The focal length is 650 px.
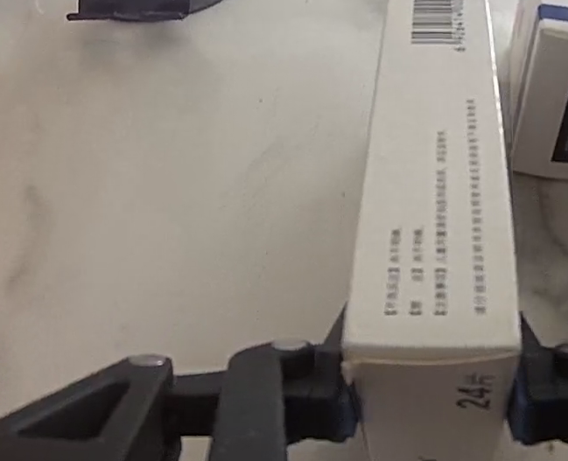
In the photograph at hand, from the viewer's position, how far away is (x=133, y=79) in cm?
26.3

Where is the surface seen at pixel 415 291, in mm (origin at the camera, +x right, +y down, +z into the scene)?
(21, 10, 103)

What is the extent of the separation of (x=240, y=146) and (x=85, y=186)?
58 mm

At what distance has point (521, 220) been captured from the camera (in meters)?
0.198

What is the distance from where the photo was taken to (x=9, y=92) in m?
0.265

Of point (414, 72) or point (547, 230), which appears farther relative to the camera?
point (547, 230)

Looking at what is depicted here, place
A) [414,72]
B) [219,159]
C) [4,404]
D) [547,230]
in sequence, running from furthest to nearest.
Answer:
[219,159] > [547,230] > [4,404] > [414,72]

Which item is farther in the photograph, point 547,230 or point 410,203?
point 547,230

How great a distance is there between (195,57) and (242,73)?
0.026 m

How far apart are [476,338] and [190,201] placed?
13.6 centimetres

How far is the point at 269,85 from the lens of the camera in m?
0.254

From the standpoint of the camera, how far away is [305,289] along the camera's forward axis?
0.188 metres

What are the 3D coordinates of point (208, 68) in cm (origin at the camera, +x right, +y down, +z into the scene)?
(-3.3, -6.6, 26.5)

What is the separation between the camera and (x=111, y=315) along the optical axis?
0.186m

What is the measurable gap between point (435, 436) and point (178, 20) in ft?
0.750

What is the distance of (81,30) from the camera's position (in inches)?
11.60

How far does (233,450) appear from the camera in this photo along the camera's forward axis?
77 mm

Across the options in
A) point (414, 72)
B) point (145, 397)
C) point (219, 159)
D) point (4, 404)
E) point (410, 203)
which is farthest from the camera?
point (219, 159)

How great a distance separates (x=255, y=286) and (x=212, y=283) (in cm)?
1.3

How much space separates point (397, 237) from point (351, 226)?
0.092m

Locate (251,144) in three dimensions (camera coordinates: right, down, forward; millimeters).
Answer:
(-12, -30, 231)

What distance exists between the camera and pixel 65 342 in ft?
0.593

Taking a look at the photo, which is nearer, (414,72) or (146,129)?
(414,72)
